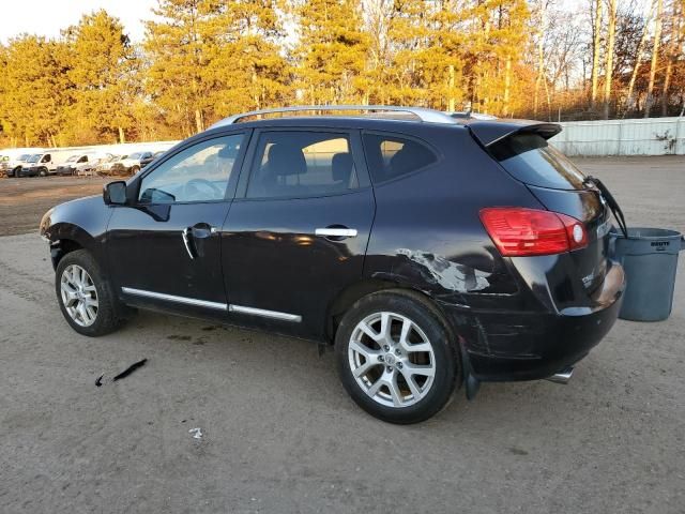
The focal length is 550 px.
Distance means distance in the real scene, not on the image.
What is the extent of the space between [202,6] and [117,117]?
636 inches

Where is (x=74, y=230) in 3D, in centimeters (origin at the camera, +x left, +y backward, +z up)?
(222, -458, 22)

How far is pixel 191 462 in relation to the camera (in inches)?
112

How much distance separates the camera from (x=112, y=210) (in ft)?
14.4

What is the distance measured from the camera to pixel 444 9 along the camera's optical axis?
115ft

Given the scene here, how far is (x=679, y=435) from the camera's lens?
2.96 metres

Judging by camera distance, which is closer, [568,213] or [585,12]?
[568,213]

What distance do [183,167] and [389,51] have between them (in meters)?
36.7

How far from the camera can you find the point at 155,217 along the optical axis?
159 inches

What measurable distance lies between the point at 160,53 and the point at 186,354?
4712 cm

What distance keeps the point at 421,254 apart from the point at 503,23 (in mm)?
38717

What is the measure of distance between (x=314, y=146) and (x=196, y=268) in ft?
3.85

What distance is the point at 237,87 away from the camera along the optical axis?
42.3 metres

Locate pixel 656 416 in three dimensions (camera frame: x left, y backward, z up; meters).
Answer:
(-1.79, -3.15, -0.91)

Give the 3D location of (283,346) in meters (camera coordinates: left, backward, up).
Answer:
(0.47, -4.35, -0.70)

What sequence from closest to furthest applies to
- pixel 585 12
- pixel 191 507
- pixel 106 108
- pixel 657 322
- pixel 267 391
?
1. pixel 191 507
2. pixel 267 391
3. pixel 657 322
4. pixel 585 12
5. pixel 106 108

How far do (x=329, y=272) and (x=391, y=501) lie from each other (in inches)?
49.9

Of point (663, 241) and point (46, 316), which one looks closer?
point (663, 241)

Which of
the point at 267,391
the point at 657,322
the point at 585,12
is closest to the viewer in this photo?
the point at 267,391

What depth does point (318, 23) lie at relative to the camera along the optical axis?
35938 millimetres

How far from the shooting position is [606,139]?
30953 mm

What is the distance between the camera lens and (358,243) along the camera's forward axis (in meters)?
3.07

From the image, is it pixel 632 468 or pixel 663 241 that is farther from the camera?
pixel 663 241
